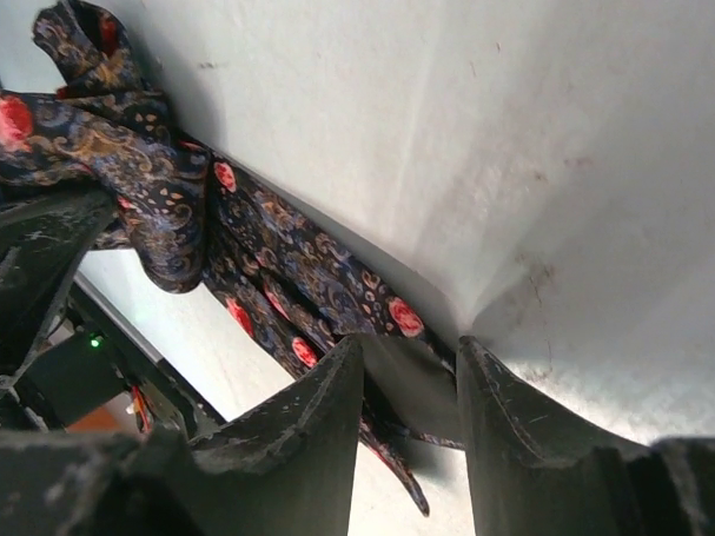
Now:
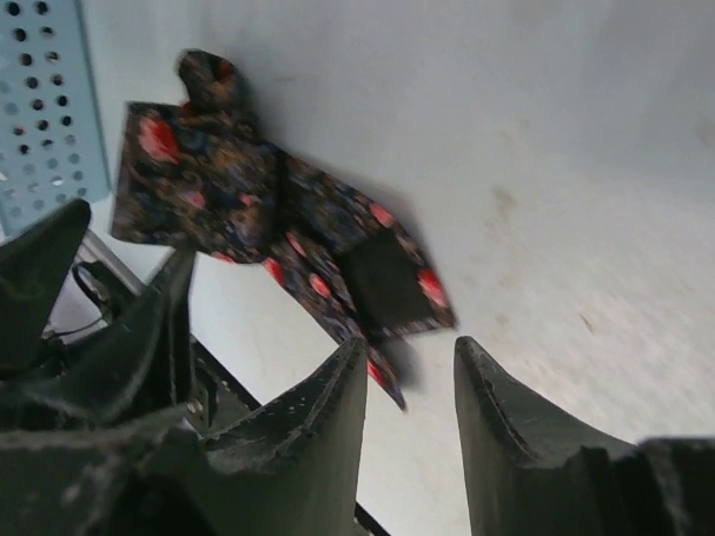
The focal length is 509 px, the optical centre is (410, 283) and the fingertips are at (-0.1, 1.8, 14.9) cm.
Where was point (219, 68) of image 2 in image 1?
[100, 31]
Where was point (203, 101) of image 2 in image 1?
[84, 88]
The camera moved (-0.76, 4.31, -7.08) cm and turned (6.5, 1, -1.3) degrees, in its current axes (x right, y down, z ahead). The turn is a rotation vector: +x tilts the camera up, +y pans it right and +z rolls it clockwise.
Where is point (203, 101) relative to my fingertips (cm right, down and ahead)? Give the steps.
Same point in image 1: (84, 88)
Lens distortion: small
Corrected for the turn = (84, 88) rotated by (-6.5, -1, 1.3) degrees = (87, 143)
Parallax in x = 87 - 203 = -116 px
Pixels from centre = 87 - 410 = -323 px
Depth = (focal length × move right - pixels from centre × move ahead) / parallax = (509 × (-0.76) - (-323) × (-7.08)) / (-116) = (-386.84 - 2286.84) / (-116) = -2673.68 / (-116) = 23.0 cm
Right of the camera = (x - centre x) × depth / focal length = (203 - 410) × 23.0 / 509 = -9.4 cm
Down from the camera = (y - centre y) × depth / focal length = (101 - 283) × 23.0 / 509 = -8.2 cm
From the fingertips = (right, down, depth) - fingertips = (-9.4, -8.2, 23.0) - (-0.1, 1.8, 14.9) = (-9.3, -10.0, 8.1) cm
Would closing now pinch that exact spot? no
